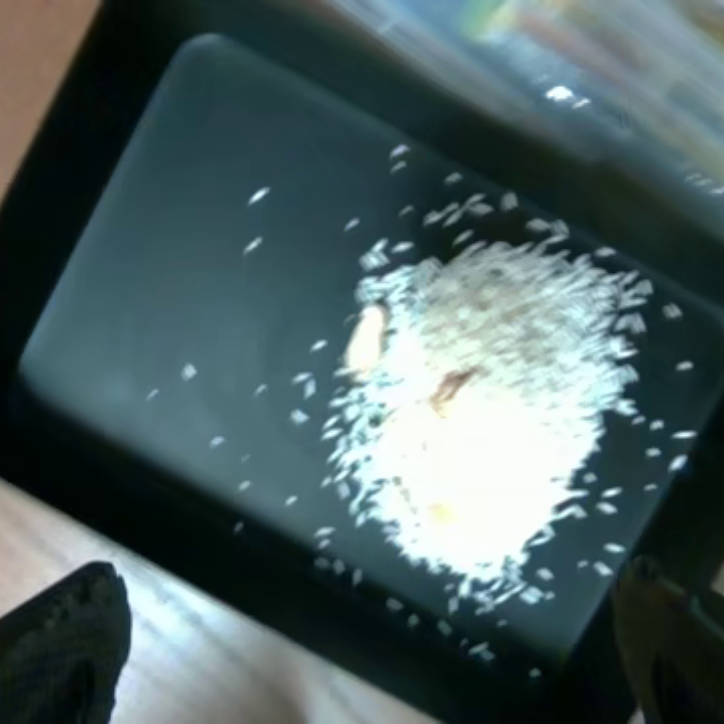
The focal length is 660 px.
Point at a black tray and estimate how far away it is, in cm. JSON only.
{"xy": [113, 292], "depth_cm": 25.6}
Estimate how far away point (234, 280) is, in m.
0.254
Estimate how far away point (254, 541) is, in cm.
25.8
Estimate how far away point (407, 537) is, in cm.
25.5
